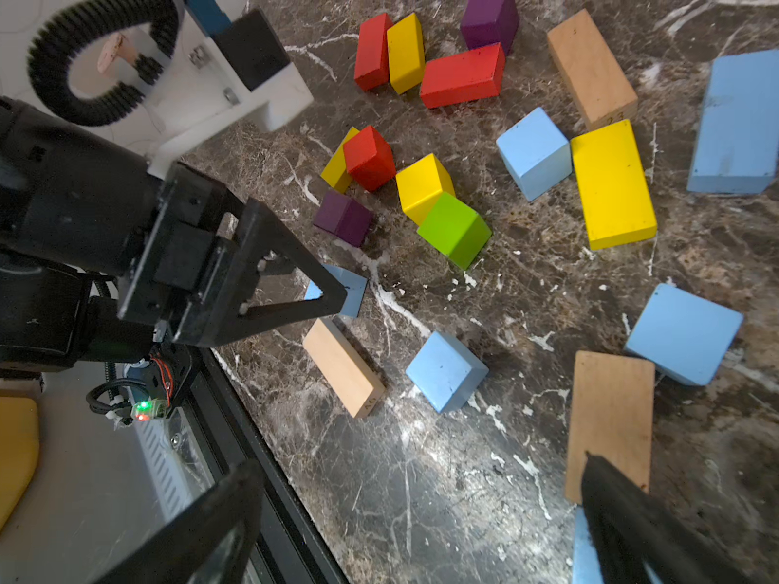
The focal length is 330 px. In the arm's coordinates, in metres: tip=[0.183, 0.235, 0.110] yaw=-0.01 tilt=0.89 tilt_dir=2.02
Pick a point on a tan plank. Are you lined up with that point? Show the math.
Tan plank: at (609, 425)
Where the gripper would land, going straight down: (511, 441)
Offset right in the image ~ 0.050 m
Offset up in the image ~ 0.011 m
Image right, in the arm's axes = (cos(yaw), sin(yaw)) = (cos(-0.01), sin(-0.01)) = (1.000, -0.010)
Image up, in the arm's axes = (-sin(yaw), cos(yaw)) = (0.010, 1.000)
Move = offset right * image right + offset up * image up = 0.050 * (1.000, -0.010) + 0.011 * (0.010, 1.000) = (0.050, 0.010) m
New position = tip + move = (0.183, 0.235) + (0.050, 0.010) = (0.233, 0.245) m
Length of the move = sqrt(0.050**2 + 0.010**2) = 0.051 m
Lined up (within 0.02 m)? 0.051 >= 0.02, so no
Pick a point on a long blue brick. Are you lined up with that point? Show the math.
Long blue brick: at (741, 122)
Where the gripper would land, going straight down: (511, 441)
Offset right in the image ~ 0.122 m
Offset up in the image ~ 0.135 m
Image right, in the arm's axes = (cos(yaw), sin(yaw)) = (cos(-0.01), sin(-0.01)) = (1.000, -0.010)
Image up, in the arm's axes = (-sin(yaw), cos(yaw)) = (0.010, 1.000)
Move = offset right * image right + offset up * image up = 0.122 * (1.000, -0.010) + 0.135 * (0.010, 1.000) = (0.123, 0.134) m
New position = tip + move = (0.183, 0.235) + (0.123, 0.134) = (0.306, 0.369) m
Length of the move = sqrt(0.123**2 + 0.134**2) = 0.182 m
Lined up (within 0.02 m)? 0.182 >= 0.02, so no
